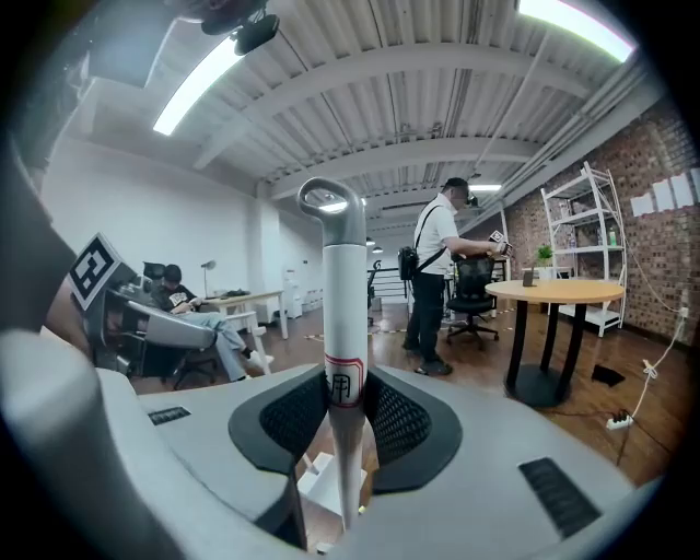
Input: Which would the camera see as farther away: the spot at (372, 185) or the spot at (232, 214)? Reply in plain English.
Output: The spot at (372, 185) sits farther back.
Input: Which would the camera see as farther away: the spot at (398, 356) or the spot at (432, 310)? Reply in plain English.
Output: The spot at (398, 356) sits farther back.
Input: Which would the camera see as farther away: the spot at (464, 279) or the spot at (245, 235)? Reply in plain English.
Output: The spot at (245, 235) sits farther back.
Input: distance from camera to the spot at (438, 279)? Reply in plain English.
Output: It's about 4.1 ft away.
